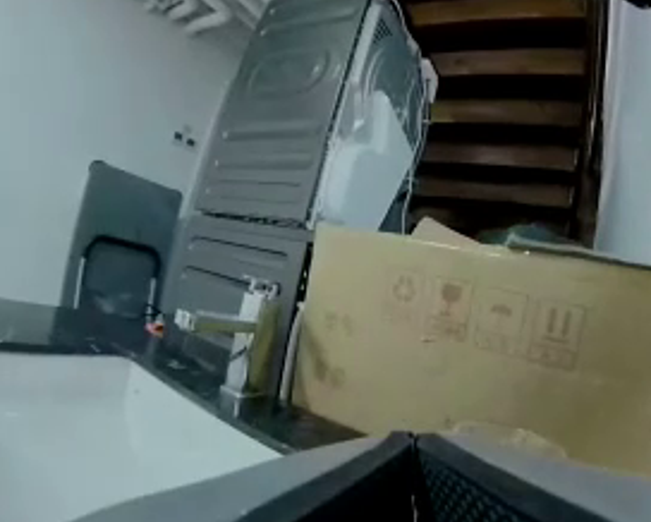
The distance between the lens and point (525, 197) is 203.3cm.
In this image, point (455, 10) is behind point (341, 75) by roughly 55.3cm.
The distance from the camera to point (434, 168) comes out to 234.7cm.
The distance from the camera to point (223, 274) comes out to 104.1cm.
The distance from the camera to point (288, 104) is 102.7cm.
Point (393, 58) lies at roughly 108.0cm from the camera.
The real-world distance between point (223, 274) and point (288, 104) is approximately 52.0cm.
